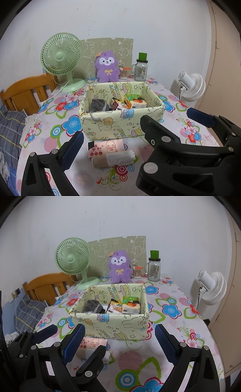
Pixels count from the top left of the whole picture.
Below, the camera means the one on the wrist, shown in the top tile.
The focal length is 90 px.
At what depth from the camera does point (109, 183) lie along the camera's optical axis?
14.3 cm

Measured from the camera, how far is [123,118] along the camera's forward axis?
188 mm

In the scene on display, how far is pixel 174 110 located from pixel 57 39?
1.967ft

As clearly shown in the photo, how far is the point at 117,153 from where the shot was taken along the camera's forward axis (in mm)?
189

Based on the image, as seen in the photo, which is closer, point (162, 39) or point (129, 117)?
point (129, 117)

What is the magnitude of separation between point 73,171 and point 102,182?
0.235 feet

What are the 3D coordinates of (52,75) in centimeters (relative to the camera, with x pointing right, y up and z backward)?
(-47.4, 20.1, -48.0)

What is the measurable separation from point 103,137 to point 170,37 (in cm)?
84.5

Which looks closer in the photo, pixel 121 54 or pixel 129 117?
pixel 129 117

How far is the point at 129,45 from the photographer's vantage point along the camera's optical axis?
0.541m

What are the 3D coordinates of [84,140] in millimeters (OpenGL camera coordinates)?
(-102, -98, -228)

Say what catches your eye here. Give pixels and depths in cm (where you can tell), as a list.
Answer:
- fabric box [120, 125]: 20.0 cm
- pink tissue pack [106, 148]: 20.6 cm
- chair [27, 92]
- plush toy [107, 68]: 49.4 cm

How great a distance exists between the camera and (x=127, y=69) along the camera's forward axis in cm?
53.4

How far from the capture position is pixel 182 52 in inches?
24.57

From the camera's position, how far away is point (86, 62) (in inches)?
21.70

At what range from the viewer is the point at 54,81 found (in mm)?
513

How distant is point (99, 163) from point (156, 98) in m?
0.211

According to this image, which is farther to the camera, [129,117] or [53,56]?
[53,56]
